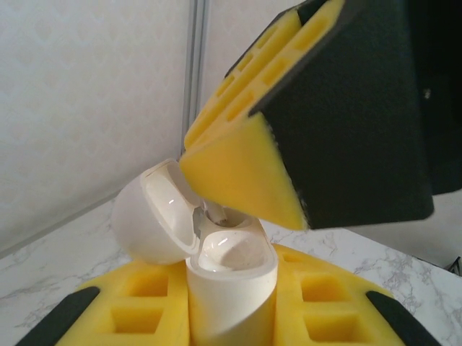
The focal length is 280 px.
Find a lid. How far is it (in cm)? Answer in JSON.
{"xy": [151, 218], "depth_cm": 5.3}
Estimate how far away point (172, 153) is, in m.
0.828
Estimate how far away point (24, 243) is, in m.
0.481
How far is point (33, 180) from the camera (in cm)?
47.9
